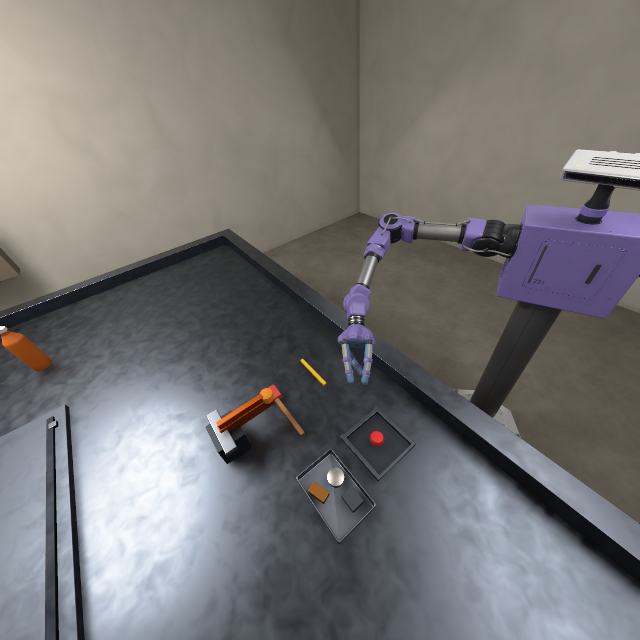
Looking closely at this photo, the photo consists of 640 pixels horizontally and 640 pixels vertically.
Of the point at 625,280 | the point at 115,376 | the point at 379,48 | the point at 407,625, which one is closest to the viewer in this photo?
the point at 407,625

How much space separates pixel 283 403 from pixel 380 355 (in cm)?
45.3

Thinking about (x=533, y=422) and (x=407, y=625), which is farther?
(x=533, y=422)

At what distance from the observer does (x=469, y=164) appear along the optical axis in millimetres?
2988

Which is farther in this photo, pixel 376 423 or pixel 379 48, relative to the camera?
pixel 379 48

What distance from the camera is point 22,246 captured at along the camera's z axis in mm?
2444

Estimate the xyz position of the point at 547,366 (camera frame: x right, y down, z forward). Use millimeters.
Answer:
(1741, 356, 2149)

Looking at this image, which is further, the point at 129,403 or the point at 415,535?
the point at 129,403

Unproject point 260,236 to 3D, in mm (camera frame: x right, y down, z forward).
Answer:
(-803, -1126, 3787)

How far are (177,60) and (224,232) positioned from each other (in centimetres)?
163.3

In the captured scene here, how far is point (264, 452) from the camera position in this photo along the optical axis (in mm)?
1017

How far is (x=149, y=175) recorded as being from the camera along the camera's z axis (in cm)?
273.6

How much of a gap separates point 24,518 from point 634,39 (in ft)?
13.164

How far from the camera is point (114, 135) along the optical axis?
245.0 centimetres

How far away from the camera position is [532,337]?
3.928 feet

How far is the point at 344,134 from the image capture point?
379.6 centimetres

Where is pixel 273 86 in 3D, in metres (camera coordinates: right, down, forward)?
(-0.498, -2.498, 3.004)

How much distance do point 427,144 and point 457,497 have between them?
360.3 cm

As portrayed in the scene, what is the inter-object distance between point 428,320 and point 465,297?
53.8 centimetres

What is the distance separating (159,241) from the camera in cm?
307.4

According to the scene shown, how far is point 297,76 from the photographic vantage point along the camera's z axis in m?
3.097

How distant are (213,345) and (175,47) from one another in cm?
274.0

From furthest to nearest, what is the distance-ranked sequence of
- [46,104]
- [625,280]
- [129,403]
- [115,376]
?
[46,104], [115,376], [129,403], [625,280]
